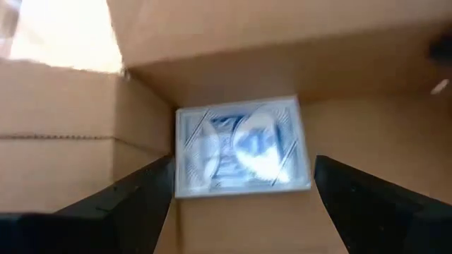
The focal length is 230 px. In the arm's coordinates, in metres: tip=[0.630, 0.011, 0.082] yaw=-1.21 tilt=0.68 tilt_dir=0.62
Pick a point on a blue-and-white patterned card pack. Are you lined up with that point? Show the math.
Blue-and-white patterned card pack: pixel (241, 147)
Going straight down, the gripper lands at: (256, 176)
Gap right in the image: about -0.011 m
Gap up in the image: about 0.021 m
Image right, in the arm's axes = (cos(yaw), sin(yaw)) = (cos(-1.21), sin(-1.21)) = (0.353, -0.936)
Image up, in the arm's axes = (-sin(yaw), cos(yaw)) = (0.936, 0.353)
Move = gap right * image right + gap up * image up = -0.011 * (0.353, -0.936) + 0.021 * (0.936, 0.353) = (0.016, 0.018) m
Target = tip + move = (0.630, 0.011) + (0.016, 0.018) = (0.646, 0.029) m
Length of the move = sqrt(0.016^2 + 0.018^2) = 0.024 m
Lined up (within 0.02 m)? 0.024 >= 0.02, so no
